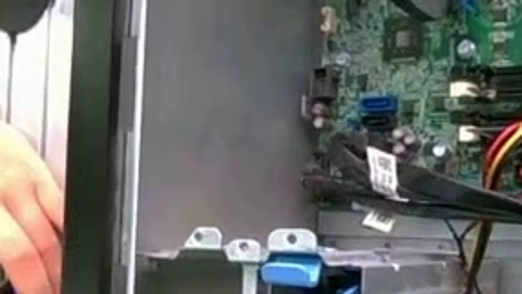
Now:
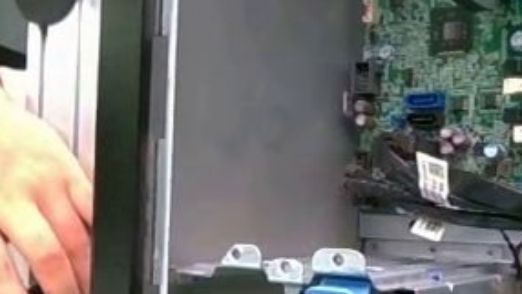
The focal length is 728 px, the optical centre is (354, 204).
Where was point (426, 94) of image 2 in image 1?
[379, 97]
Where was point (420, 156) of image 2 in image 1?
[371, 150]
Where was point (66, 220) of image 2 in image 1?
[36, 221]
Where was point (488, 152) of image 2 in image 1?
[436, 151]
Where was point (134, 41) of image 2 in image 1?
[105, 40]
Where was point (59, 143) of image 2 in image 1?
[28, 148]
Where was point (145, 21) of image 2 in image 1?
[115, 22]
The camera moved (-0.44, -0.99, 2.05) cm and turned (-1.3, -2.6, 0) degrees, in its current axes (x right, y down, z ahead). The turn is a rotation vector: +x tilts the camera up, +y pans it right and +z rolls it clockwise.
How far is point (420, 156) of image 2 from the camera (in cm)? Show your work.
Same point in image 1: (371, 150)
Lens distortion: small
With the camera's turn undone = (371, 150) rotated by (1.3, 2.6, 0) degrees = (404, 133)
Parallax in y = 133 - 156 = -23 px
Pixels from centre = 133 - 204 = -71 px
Depth = (focal length × move down - pixels from centre × move ahead) / parallax = (728 × (-0.99) - (-71) × 2.05) / (-23) = (-720.72 - (-145.55)) / (-23) = -575.17 / (-23) = 25.0 cm
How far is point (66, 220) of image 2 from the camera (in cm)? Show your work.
Same point in image 1: (36, 221)
Lens distortion: small
With the camera's turn undone = (36, 221) rotated by (1.3, 2.6, 0) degrees = (75, 204)
Parallax in y = 204 - 220 = -16 px
Pixels from centre = 204 - 204 = 0 px
Depth = (focal length × move down - pixels from centre × move ahead) / parallax = (728 × (-0.99) - 0 × 2.05) / (-16) = (-720.72 - 0) / (-16) = -720.72 / (-16) = 45.0 cm
